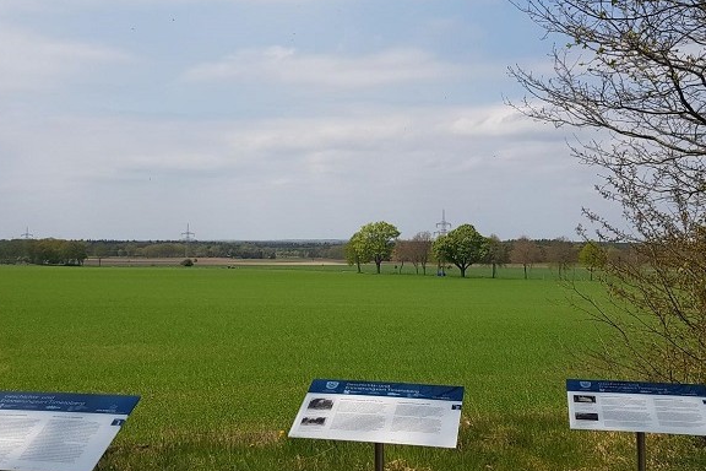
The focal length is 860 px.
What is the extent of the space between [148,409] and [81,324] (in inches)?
976

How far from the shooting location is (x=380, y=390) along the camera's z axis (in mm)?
5744

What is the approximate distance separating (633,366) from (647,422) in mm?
5018

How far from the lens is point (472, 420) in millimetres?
11521

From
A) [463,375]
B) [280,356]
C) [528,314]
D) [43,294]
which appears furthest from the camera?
[43,294]

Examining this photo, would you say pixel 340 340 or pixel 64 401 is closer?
pixel 64 401

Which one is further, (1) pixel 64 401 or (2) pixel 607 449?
(2) pixel 607 449

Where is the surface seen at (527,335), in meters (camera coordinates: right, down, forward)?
(7.02, 4.04, 35.33)

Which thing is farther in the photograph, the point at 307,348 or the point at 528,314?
the point at 528,314

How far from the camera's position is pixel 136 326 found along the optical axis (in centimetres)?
3768

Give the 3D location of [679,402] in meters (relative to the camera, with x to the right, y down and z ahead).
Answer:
(2.31, 1.19, 6.27)

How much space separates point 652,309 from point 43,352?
2241 centimetres

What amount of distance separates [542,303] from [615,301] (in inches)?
2030

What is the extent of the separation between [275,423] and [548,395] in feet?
22.1

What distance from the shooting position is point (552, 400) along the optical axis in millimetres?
16913

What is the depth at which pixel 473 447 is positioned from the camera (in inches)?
388

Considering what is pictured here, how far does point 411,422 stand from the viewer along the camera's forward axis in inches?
210

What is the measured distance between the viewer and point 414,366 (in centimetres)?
2466

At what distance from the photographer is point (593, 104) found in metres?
9.99

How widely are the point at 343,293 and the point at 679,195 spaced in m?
62.5

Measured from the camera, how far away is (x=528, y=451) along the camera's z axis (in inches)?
380

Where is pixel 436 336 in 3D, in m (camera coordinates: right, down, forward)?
(3.31, 4.02, 34.53)

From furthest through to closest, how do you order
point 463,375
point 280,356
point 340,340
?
point 340,340
point 280,356
point 463,375
